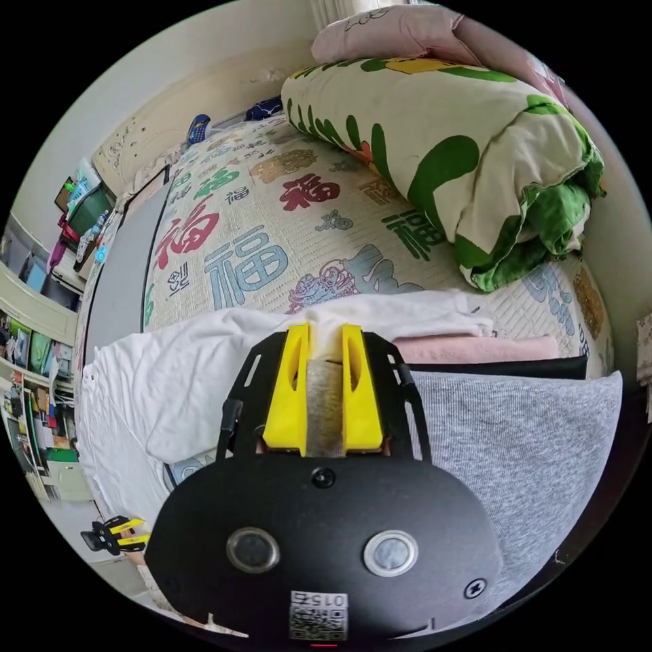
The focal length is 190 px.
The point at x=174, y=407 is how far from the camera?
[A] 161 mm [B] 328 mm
B
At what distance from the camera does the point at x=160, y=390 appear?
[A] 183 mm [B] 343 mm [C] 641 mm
B
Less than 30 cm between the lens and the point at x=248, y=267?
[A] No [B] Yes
A
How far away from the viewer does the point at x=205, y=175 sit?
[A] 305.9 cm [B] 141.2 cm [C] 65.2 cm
C
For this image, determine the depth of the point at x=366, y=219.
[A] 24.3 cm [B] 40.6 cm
B
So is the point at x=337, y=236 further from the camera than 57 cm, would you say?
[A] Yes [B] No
B
